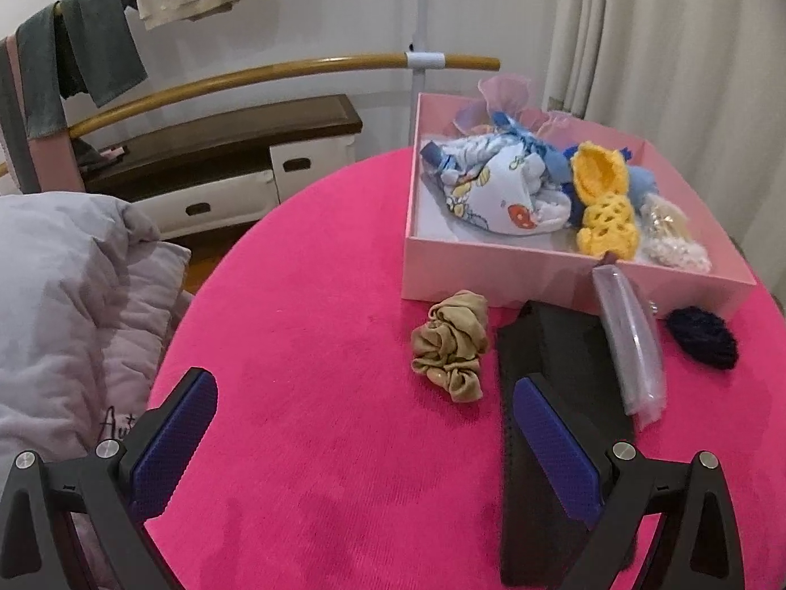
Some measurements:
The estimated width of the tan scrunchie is 1.5 in.
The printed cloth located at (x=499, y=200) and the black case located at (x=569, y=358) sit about 4.3 in from each other.
